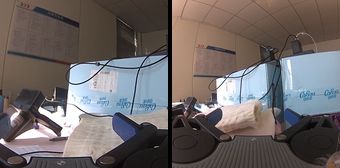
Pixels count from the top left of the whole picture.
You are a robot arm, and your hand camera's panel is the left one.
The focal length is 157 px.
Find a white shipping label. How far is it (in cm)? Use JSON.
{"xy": [103, 81], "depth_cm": 54.5}
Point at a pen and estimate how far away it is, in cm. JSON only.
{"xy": [59, 138], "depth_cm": 46.9}
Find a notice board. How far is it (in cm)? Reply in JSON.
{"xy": [44, 34], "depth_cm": 222.1}
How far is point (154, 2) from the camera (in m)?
2.470
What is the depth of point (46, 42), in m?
2.239
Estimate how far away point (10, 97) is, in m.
1.901
